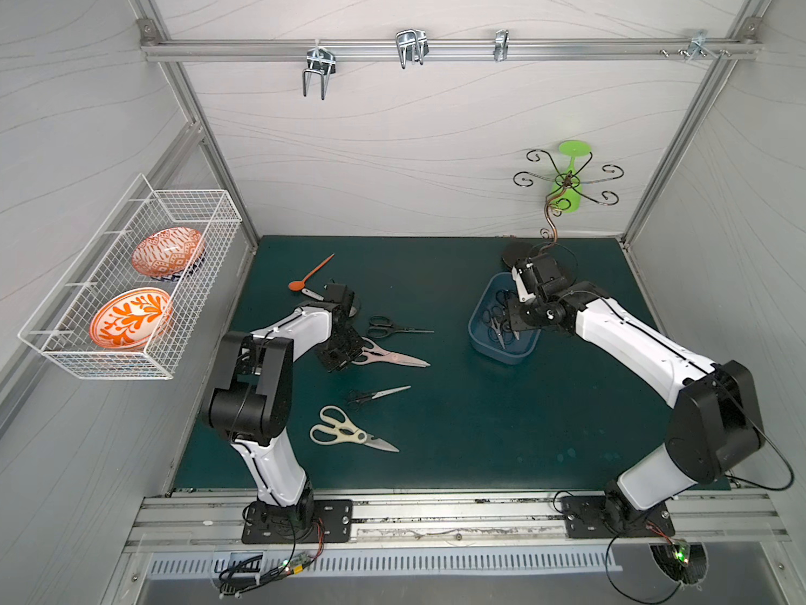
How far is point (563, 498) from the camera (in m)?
0.78
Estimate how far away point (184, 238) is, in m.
0.75
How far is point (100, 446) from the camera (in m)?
0.68
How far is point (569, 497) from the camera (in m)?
0.76
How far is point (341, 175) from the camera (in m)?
1.09
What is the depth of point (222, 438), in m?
0.51
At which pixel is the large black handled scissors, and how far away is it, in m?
(380, 327), 1.030 m
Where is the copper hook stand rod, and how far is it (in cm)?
(561, 196), 95.3 cm
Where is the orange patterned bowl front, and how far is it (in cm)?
(131, 318), 64.6 cm
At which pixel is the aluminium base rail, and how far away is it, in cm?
(162, 521), 76.3 cm
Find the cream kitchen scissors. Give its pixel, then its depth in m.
(338, 427), 0.861 m
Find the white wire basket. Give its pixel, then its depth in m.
(132, 304), 0.647 m
